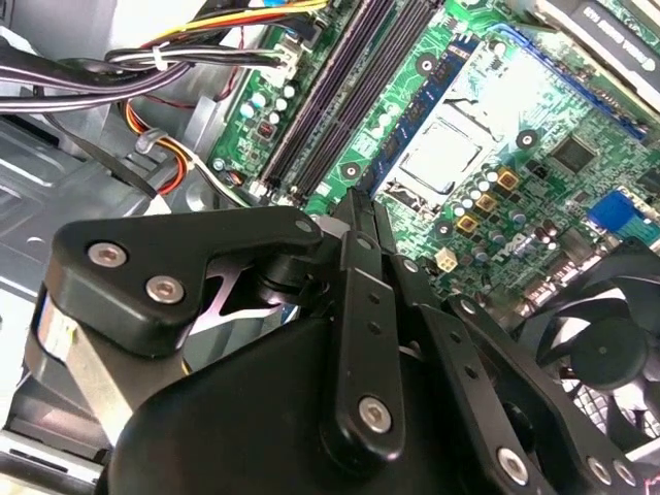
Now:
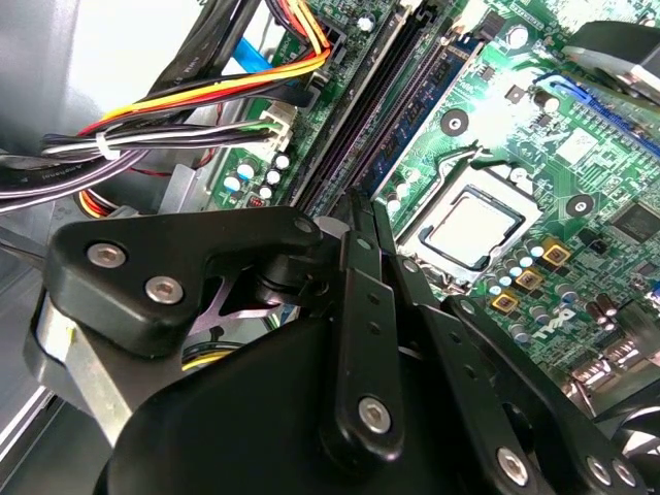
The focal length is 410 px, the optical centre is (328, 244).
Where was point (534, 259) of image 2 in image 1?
[491, 184]
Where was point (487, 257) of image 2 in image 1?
[452, 182]
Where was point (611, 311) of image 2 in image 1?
[553, 232]
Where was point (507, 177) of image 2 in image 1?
[468, 112]
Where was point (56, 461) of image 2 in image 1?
hidden
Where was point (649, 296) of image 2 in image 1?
[584, 221]
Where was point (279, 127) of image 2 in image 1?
[289, 58]
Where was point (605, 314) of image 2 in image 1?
[549, 234]
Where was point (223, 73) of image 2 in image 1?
[249, 5]
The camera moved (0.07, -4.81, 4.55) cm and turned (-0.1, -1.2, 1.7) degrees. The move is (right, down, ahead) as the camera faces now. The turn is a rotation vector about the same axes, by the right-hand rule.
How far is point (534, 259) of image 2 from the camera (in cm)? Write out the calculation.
In image 1: (491, 184)
Lens distortion: small
Corrected for the turn = (491, 184) rotated by (0.1, 1.2, -1.7) degrees = (499, 178)
Parallax in y = 178 - 259 = -81 px
Pixels from centre = 178 - 244 = -66 px
Depth = (focal length * move down - pixels from centre * move ahead) / parallax = (410 * (-4.81) - (-66) * 4.55) / (-81) = (-1972.1 - (-300.3)) / (-81) = -1671.8 / (-81) = 20.6 cm
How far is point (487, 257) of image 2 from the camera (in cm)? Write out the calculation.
In image 1: (452, 182)
Lens distortion: small
Corrected for the turn = (452, 182) rotated by (0.1, 1.2, -1.7) degrees = (460, 177)
Parallax in y = 177 - 257 = -80 px
Pixels from centre = 177 - 244 = -67 px
Depth = (focal length * move down - pixels from centre * move ahead) / parallax = (410 * (-4.81) - (-67) * 4.55) / (-80) = (-1972.1 - (-304.85)) / (-80) = -1667.25 / (-80) = 20.8 cm
